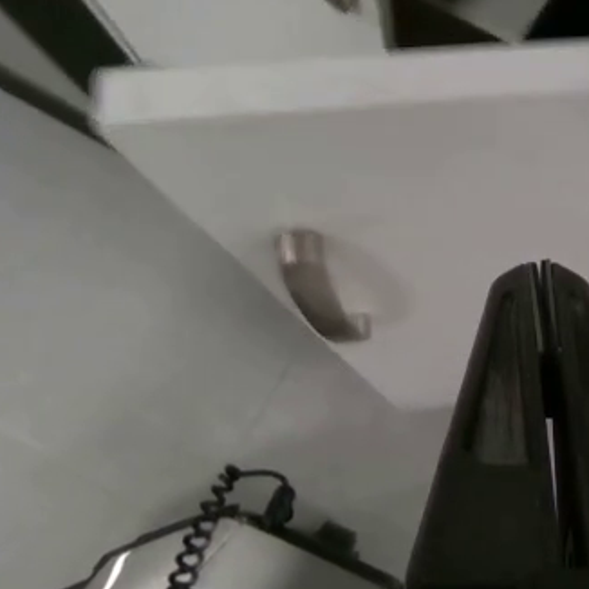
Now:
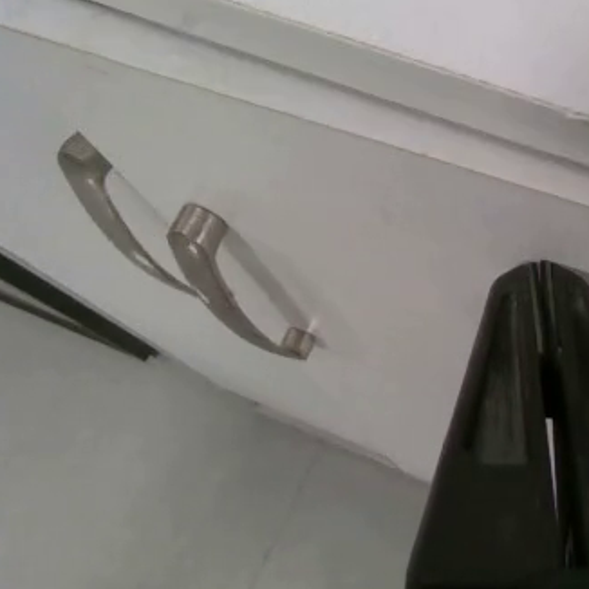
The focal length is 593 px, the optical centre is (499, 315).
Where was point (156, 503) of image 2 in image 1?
[181, 317]
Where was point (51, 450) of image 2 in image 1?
[83, 258]
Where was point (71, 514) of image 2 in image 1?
[101, 318]
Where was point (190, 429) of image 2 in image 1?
[216, 254]
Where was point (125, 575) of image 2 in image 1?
[151, 377]
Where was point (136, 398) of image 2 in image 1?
[165, 220]
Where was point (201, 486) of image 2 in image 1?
[224, 308]
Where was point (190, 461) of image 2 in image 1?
[215, 284]
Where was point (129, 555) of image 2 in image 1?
[154, 360]
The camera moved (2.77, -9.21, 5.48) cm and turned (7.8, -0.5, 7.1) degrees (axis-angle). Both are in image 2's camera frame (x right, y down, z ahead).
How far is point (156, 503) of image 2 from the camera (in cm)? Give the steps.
In image 1: (181, 317)
Lens distortion: small
Without the rotation = (181, 317) rotated by (-7.8, 0.5, -7.1) degrees = (191, 437)
Disparity in y = 437 − 503 = -66 px
Pixels from centre = 437 − 315 = 122 px
Depth = (focal length × move down − pixels from centre × move ahead) ÷ disparity = (593 × (-9.21) − 122 × 5.48) ÷ (-66) = (-5461.53 − 668.56) ÷ (-66) = -6130.09 ÷ (-66) = 92.9 cm
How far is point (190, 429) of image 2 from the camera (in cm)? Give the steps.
In image 1: (216, 254)
Lens distortion: small
Without the rotation = (216, 254) rotated by (-7.8, 0.5, -7.1) degrees = (222, 370)
Disparity in y = 370 − 429 = -59 px
Pixels from centre = 370 − 315 = 55 px
Depth = (focal length × move down − pixels from centre × move ahead) ÷ disparity = (593 × (-9.21) − 55 × 5.48) ÷ (-59) = (-5461.53 − 301.4) ÷ (-59) = -5762.93 ÷ (-59) = 97.7 cm
